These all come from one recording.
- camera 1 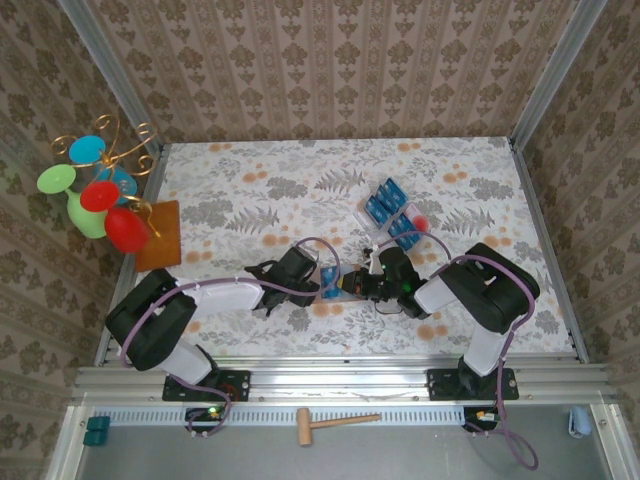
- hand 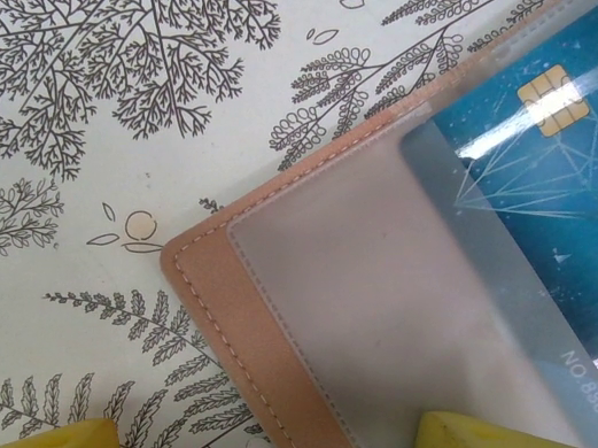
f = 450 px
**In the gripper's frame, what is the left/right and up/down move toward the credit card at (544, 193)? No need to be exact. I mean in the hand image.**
right by 0.06 meters / up by 0.05 meters

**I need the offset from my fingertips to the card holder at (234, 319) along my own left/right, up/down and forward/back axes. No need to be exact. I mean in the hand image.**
left by 0.01 meters / up by 0.02 meters / forward by 0.02 meters

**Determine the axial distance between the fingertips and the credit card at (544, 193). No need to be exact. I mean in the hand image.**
0.02 meters

